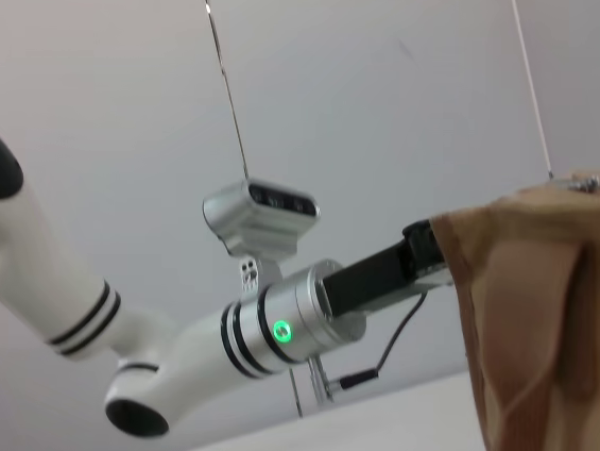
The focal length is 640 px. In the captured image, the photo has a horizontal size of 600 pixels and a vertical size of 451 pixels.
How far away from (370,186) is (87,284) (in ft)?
1.41

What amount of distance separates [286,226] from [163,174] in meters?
0.34

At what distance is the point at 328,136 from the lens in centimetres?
80.9

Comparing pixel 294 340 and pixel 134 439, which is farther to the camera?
pixel 134 439

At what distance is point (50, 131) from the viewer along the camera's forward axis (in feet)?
2.55

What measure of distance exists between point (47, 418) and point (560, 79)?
29.68 inches

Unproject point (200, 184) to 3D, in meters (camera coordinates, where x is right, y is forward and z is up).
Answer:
(-0.123, 0.795, 0.051)

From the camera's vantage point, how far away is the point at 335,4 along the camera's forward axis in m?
0.81

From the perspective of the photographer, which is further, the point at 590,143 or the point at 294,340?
the point at 590,143

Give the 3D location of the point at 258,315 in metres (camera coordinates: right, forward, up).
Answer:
(-0.029, 0.448, -0.063)

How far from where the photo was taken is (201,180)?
79.5 centimetres

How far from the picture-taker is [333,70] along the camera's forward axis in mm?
807

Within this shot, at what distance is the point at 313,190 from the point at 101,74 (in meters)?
0.29

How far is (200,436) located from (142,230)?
0.873ft

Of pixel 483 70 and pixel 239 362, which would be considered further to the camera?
pixel 483 70

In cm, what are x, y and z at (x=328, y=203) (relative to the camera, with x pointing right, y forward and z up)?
(3.6, 81.2, 2.8)

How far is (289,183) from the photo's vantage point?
805mm

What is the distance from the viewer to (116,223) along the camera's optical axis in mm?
788

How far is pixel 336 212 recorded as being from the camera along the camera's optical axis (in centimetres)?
81.4

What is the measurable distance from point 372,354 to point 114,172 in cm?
39.7

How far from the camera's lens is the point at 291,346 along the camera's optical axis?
0.44 metres
